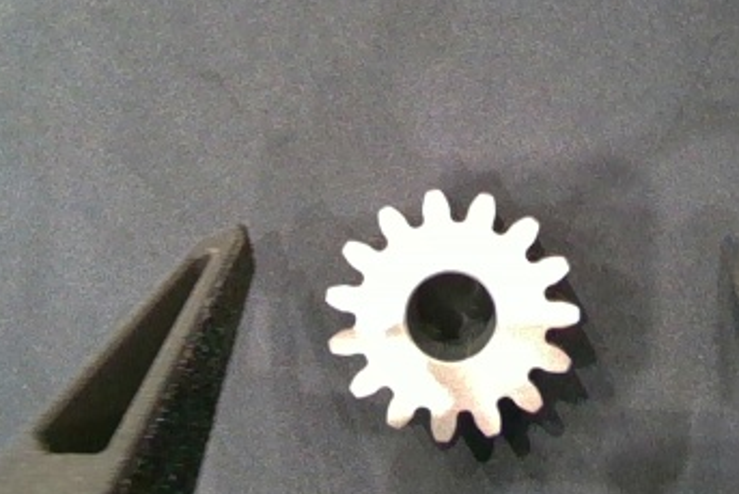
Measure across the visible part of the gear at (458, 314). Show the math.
Actual span ~ 3.6 cm
Opposite edges: (356, 323), (573, 304)
Apparent span = sqrt((573 - 356)**2 + (323 - 304)**2) = 218 px
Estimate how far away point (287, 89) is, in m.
0.14
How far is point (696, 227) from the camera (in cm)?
13.8
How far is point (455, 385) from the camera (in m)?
0.12
